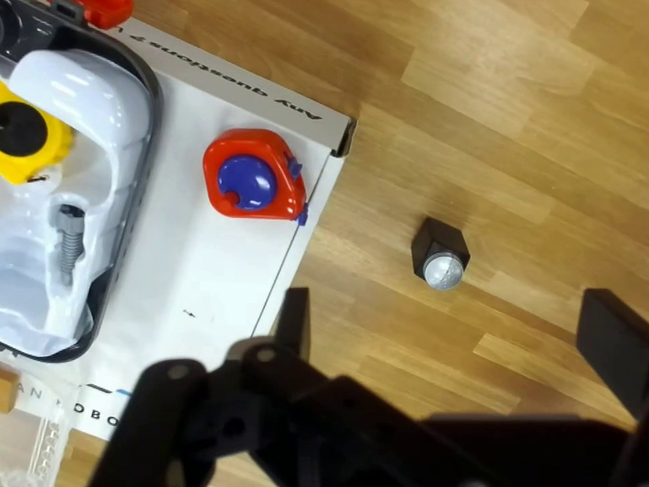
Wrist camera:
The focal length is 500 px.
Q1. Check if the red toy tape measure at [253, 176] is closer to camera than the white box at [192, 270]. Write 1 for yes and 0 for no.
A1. 1

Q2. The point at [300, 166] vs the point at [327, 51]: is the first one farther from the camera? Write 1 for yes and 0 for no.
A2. 0

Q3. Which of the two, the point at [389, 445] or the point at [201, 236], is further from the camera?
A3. the point at [201, 236]

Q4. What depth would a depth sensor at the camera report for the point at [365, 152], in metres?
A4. 0.423 m

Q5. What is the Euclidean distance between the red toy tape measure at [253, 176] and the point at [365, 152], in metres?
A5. 0.158 m

